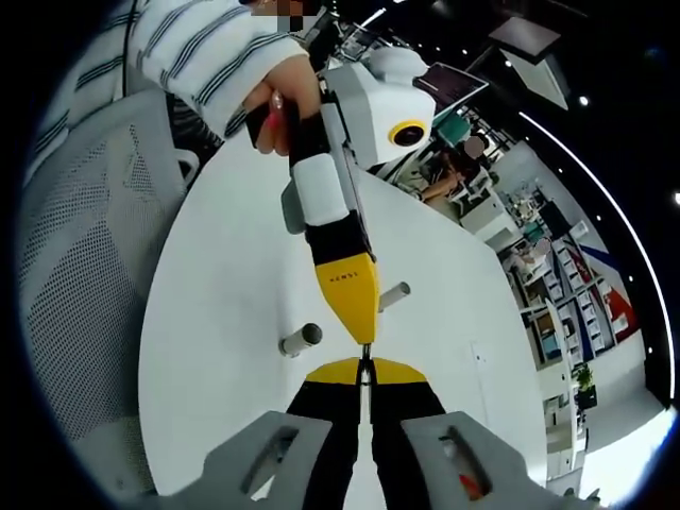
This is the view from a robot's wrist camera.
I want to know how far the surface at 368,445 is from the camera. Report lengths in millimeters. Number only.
198
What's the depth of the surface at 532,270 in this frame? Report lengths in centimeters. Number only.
323.6
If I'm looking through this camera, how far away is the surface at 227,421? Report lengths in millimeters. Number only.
143
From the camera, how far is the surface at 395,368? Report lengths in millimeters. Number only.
96
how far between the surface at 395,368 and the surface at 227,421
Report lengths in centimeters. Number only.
17.5
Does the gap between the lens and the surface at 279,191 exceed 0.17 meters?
yes
